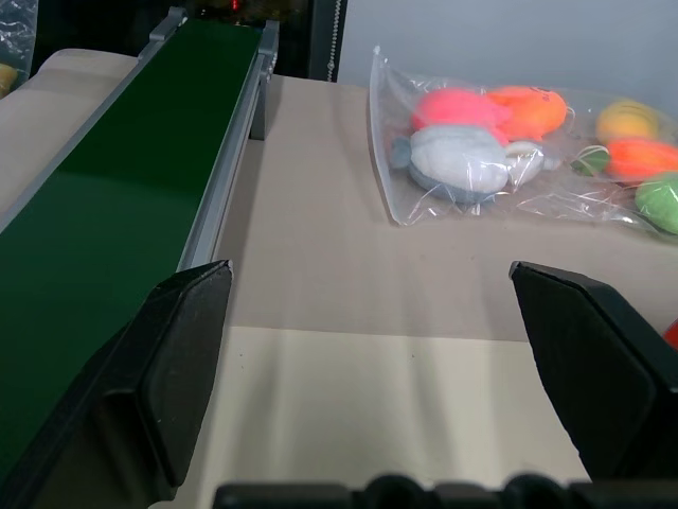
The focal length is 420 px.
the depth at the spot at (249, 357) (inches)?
8.8in
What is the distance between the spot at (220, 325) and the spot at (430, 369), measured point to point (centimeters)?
16.5cm
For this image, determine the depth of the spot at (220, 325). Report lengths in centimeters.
9.6cm
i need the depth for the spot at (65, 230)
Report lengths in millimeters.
178mm
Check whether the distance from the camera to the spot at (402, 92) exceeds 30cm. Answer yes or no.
Yes
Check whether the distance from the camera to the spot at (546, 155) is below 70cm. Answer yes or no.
Yes
